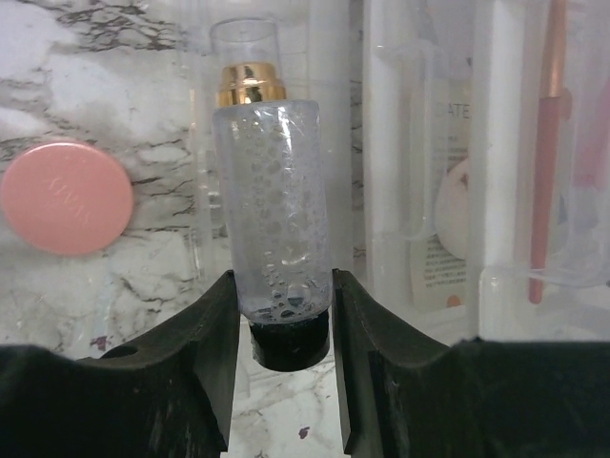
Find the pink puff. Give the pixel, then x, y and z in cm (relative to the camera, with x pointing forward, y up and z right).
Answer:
(66, 197), at (17.5, 1.6, -11.4)

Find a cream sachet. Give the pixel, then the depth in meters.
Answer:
[437, 277], 0.189 meters

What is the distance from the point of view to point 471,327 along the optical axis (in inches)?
5.38

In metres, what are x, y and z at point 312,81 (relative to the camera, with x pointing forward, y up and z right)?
(0.233, 0.094, 0.003)

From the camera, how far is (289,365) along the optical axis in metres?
0.127

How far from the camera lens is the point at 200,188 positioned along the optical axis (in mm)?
216

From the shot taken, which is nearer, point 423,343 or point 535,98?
point 423,343

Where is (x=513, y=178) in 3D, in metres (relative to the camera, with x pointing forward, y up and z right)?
(0.118, 0.017, 0.066)

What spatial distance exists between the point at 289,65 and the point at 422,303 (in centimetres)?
15.8

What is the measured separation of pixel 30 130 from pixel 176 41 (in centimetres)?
8.6

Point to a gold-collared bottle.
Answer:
[245, 84]

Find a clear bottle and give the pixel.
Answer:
(277, 201)

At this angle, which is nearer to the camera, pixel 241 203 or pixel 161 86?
pixel 241 203

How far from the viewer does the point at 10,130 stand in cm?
17.6

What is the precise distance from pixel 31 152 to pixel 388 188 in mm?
165

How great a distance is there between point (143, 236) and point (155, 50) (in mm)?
100

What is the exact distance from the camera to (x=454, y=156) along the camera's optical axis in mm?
176

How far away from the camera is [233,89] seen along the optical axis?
181 millimetres

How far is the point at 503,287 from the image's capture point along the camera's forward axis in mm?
126

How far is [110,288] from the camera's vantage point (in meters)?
0.204

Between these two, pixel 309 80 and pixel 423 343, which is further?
pixel 309 80
